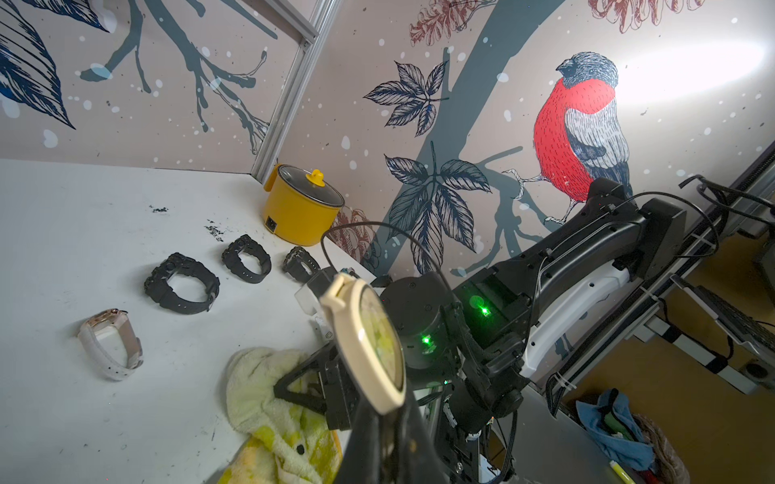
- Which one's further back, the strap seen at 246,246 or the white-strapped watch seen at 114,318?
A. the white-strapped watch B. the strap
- B
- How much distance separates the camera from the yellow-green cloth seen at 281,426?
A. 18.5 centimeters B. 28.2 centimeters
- B
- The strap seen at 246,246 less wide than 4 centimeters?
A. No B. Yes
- A
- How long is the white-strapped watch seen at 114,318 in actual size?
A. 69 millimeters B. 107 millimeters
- A
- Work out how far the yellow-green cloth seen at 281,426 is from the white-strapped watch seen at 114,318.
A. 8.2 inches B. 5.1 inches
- A
